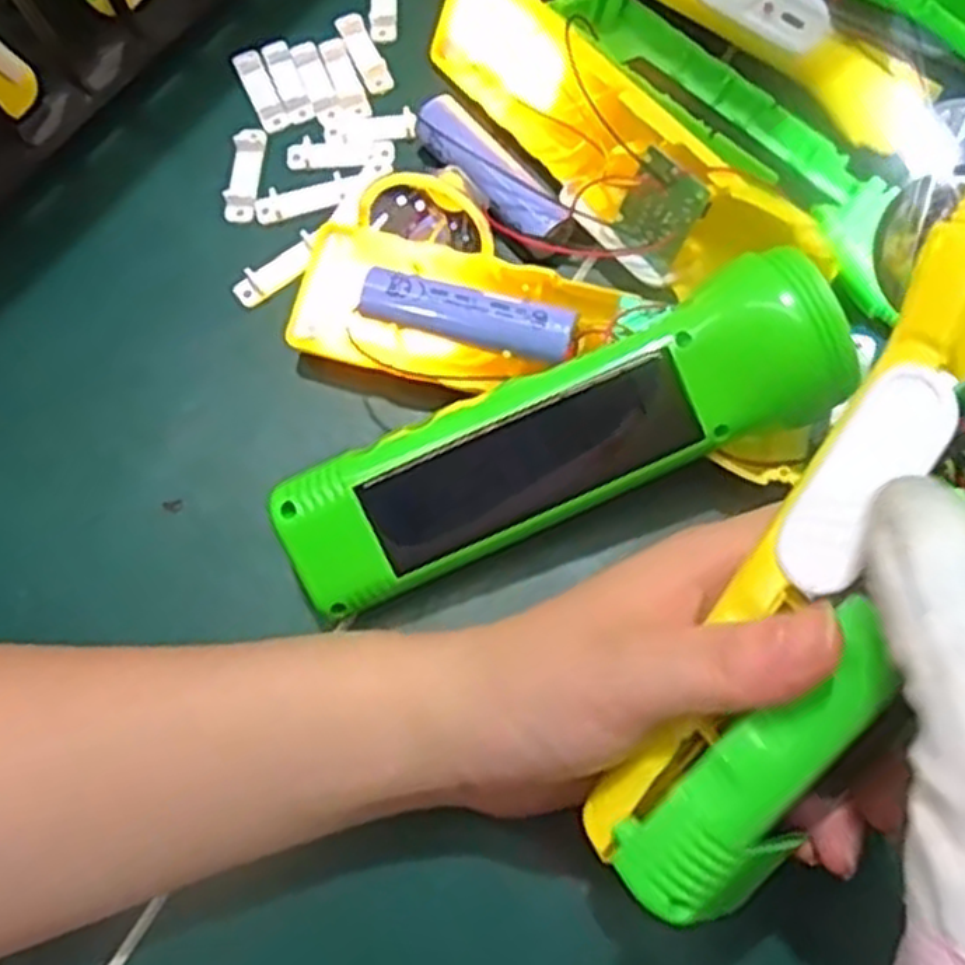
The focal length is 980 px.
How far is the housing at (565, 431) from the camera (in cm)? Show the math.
Edges: (293, 573), (841, 305)
True span ≈ 17.4 cm
Span in the image = sqrt((841 - 293)^2 + (573 - 305)^2) = 610 px
Depth = focal length * true span / span in the image = 980 * 17.4 / 610 = 28.0 cm
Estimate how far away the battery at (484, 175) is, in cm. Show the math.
Edges: (421, 107), (554, 233)
True span ≈ 6.1 cm
Span in the image = sqrt((554 - 421)^2 + (233 - 107)^2) = 183 px
Depth = focal length * true span / span in the image = 980 * 6.1 / 183 = 32.7 cm
